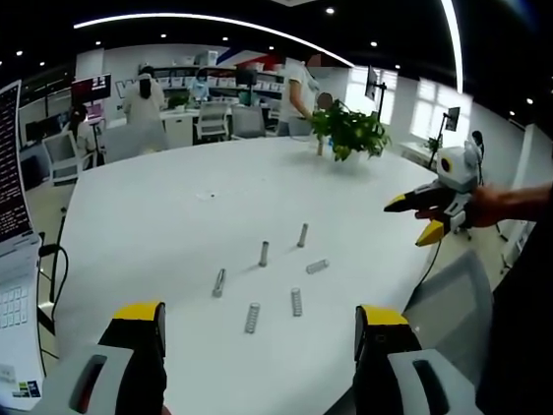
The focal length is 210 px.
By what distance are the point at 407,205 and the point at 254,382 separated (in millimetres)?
399

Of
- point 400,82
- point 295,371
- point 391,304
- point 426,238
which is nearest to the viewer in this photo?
point 295,371

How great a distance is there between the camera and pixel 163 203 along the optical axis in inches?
21.60

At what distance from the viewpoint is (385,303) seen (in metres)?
0.34

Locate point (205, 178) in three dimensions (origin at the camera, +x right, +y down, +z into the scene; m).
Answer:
(-0.258, -0.107, 0.720)

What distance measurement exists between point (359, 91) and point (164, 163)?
5920mm

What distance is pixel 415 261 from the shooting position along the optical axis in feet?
1.49

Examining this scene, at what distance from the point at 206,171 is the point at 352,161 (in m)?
0.67

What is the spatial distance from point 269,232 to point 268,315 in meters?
0.22

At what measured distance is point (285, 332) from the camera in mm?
280

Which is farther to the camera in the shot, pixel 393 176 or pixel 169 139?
pixel 169 139

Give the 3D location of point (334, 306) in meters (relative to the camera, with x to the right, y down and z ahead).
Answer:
(0.105, 0.175, 0.332)

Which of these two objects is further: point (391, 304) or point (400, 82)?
point (400, 82)

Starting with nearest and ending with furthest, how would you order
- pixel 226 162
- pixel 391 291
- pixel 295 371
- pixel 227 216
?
pixel 295 371 < pixel 391 291 < pixel 227 216 < pixel 226 162

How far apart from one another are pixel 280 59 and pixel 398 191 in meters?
6.65

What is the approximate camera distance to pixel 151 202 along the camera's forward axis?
0.54 m

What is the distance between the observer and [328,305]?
0.33m

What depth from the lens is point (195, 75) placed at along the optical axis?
4453mm

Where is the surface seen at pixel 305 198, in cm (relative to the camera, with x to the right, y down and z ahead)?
(9.5, -3.0, 67.3)

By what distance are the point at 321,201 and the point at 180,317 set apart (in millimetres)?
535

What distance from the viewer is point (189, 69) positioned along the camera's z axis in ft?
14.07

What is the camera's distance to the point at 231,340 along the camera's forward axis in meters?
0.26

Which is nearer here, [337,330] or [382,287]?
[337,330]
